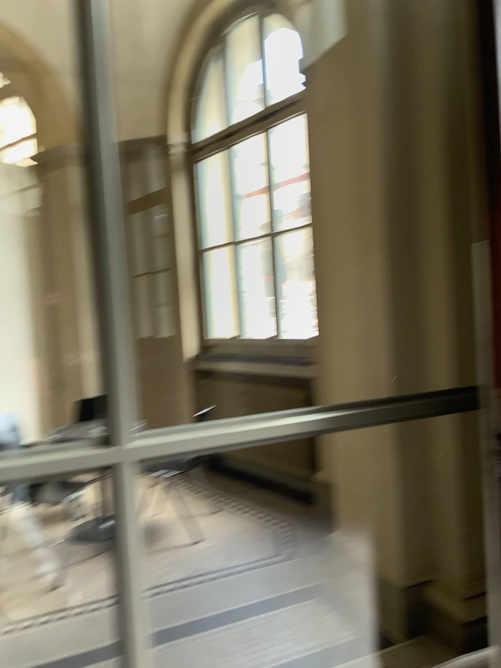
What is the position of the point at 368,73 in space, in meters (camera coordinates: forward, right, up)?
(2.50, 0.52, 1.17)

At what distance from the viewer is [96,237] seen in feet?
4.49

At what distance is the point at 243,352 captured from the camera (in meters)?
4.99

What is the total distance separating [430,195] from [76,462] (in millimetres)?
1861

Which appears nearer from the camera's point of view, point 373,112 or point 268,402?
point 373,112

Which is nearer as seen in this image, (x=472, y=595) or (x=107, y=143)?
(x=107, y=143)

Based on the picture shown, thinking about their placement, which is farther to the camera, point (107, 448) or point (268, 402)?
point (268, 402)

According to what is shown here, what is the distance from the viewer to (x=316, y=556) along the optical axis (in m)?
3.24

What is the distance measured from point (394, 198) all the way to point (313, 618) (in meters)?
1.98

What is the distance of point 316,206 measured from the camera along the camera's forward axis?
116 inches

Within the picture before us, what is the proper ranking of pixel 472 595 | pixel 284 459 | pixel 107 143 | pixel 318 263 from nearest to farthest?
pixel 107 143, pixel 472 595, pixel 318 263, pixel 284 459

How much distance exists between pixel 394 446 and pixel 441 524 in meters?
0.38

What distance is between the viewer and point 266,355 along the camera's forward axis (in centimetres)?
470

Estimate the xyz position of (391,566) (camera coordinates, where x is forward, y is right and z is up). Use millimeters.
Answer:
(2561, 646, -1082)

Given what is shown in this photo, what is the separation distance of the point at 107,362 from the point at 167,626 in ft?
5.86

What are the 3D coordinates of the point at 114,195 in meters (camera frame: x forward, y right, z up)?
(1.35, -0.33, 0.33)

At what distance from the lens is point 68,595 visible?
299cm

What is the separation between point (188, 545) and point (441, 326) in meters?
2.11

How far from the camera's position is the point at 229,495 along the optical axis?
4289mm

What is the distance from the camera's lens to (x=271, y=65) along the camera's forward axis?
4.23 metres

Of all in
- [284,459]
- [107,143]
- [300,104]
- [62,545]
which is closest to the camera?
[107,143]

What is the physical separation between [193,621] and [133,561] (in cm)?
150

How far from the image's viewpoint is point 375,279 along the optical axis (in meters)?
2.52
